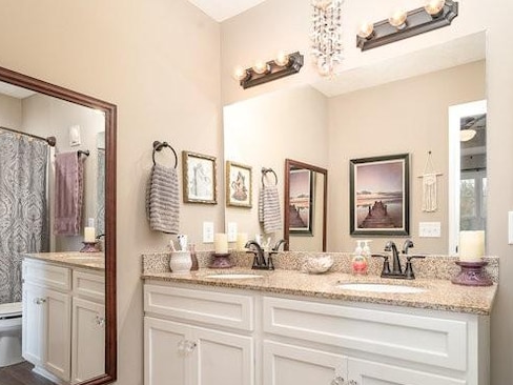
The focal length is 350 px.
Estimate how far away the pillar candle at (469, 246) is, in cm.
140.6
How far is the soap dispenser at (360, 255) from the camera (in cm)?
177.1
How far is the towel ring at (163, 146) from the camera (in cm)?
191.2
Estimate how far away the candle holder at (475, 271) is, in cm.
139.7
